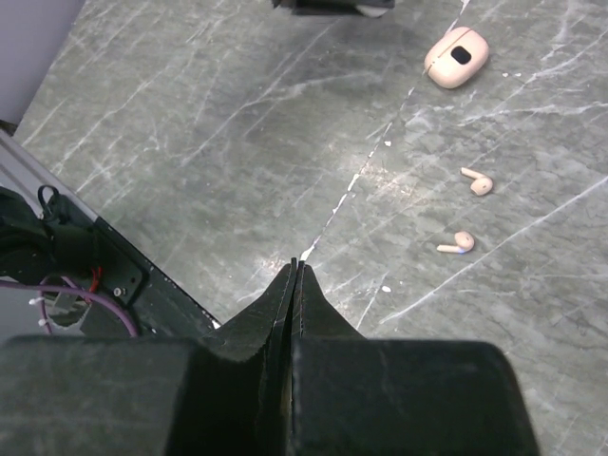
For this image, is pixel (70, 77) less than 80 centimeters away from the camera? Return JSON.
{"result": true}
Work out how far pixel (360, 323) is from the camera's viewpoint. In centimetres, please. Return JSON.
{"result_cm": 35.8}
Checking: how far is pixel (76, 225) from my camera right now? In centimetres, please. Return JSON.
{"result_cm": 48.8}
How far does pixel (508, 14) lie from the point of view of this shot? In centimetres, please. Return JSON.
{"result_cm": 34.7}
